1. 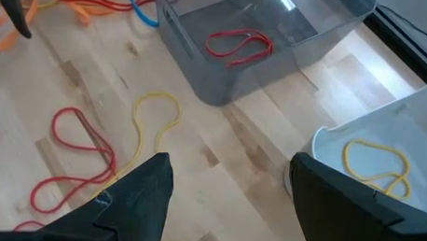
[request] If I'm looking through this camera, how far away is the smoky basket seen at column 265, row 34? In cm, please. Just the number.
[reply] 35.9
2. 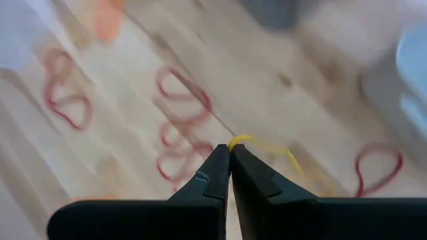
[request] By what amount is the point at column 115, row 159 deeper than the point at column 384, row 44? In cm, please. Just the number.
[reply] 6.6
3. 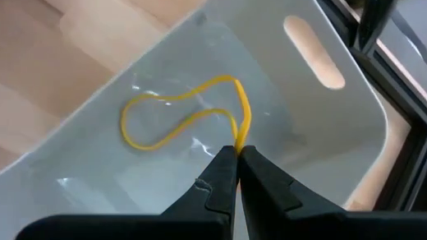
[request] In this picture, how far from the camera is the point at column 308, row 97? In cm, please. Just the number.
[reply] 19.3
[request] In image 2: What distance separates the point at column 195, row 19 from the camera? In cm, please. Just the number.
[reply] 26.8
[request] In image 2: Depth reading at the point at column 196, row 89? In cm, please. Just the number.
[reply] 26.2
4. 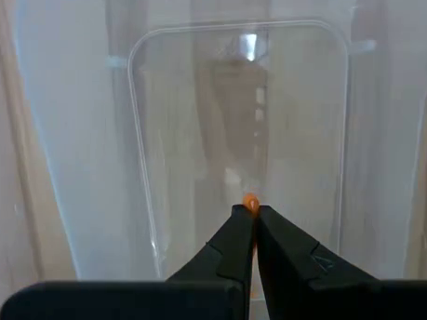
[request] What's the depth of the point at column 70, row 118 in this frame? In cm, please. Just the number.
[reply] 17.1
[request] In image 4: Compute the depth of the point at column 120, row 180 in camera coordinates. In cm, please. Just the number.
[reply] 18.2
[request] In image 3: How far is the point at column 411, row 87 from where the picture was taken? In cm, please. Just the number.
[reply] 26.9
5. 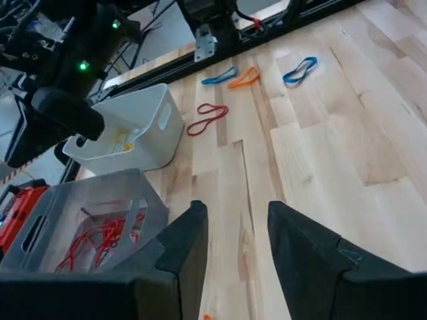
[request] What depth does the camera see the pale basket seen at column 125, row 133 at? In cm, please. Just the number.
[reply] 61.4
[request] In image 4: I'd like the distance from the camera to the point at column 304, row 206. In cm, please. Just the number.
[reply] 19.0
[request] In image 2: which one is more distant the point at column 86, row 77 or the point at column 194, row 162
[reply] point at column 86, row 77
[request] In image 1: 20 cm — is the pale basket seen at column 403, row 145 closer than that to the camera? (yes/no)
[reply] no
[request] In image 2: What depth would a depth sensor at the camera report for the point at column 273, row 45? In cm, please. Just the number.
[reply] 24.3
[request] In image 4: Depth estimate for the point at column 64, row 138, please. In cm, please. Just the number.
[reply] 17.4
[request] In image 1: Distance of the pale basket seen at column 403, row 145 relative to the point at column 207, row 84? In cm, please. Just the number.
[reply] 22.4
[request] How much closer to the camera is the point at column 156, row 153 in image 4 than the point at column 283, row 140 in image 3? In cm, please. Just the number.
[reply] 4.3
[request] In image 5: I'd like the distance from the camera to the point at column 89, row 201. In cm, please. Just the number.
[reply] 46.0
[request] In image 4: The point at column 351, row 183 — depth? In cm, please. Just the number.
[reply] 18.7
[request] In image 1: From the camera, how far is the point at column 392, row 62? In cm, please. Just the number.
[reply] 38.0
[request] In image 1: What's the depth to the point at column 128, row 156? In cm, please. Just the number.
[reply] 28.1
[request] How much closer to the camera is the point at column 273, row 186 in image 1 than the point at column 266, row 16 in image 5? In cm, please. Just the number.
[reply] 38.8
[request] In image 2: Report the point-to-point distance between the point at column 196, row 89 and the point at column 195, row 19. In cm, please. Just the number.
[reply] 8.7
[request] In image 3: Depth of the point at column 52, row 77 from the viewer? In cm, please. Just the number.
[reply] 17.0
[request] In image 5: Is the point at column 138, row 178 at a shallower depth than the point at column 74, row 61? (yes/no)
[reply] no
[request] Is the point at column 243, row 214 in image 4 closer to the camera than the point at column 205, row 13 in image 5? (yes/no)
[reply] yes
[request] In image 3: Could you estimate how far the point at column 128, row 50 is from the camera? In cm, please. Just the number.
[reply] 18.6
